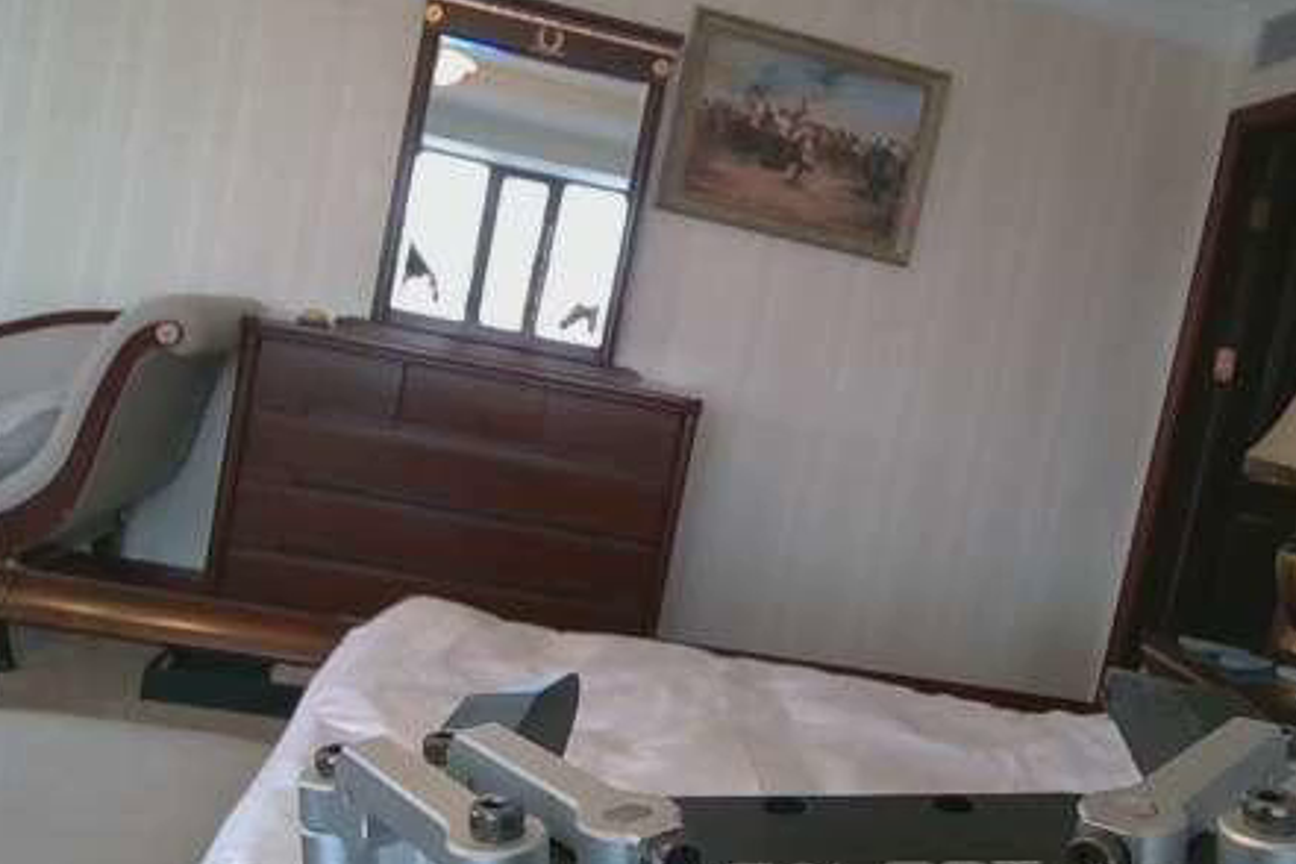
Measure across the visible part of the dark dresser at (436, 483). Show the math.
Physical size ~ 114.0 cm
Opposite edges: (228, 450), (675, 522)
Apparent size = sqrt((675 - 228)**2 + (522 - 450)**2) = 453 px
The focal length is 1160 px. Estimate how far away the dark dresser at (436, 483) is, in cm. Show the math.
Depth = focal length * physical size / apparent size = 1160 * 114.0 / 453 = 291.9 cm
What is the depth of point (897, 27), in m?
3.55
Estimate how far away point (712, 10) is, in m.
3.44
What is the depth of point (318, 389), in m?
2.91
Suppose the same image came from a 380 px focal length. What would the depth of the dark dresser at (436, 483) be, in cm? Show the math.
Depth = focal length * physical size / apparent size = 380 * 114.0 / 453 = 95.6 cm
